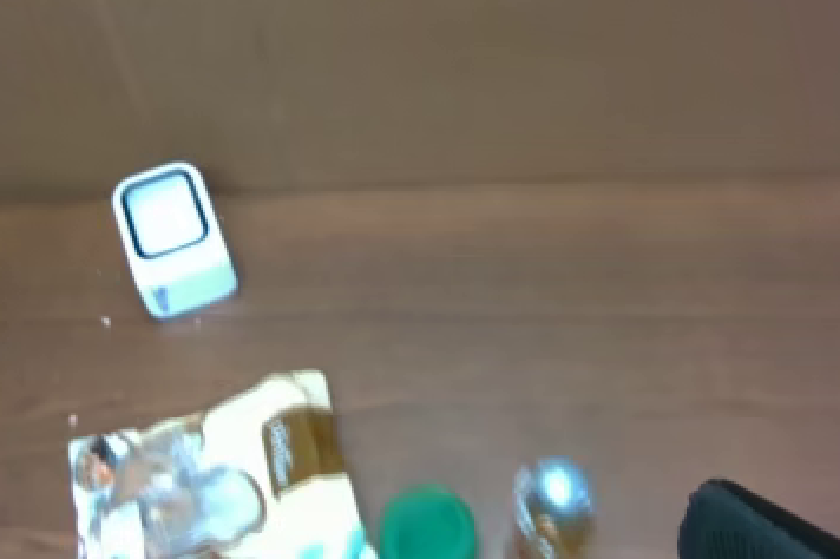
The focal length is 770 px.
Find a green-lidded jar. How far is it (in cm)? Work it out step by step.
Location: (425, 534)
Edge pixels: (381, 554), (475, 554)
Size in pixels = 475 - 381 = 94 px
True size: about 6.0 cm
Distance = focal length * true size / size in pixels = 770 * 6.0 / 94 = 49.1 cm
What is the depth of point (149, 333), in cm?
74.3
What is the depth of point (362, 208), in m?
0.81
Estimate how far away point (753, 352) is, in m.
0.64
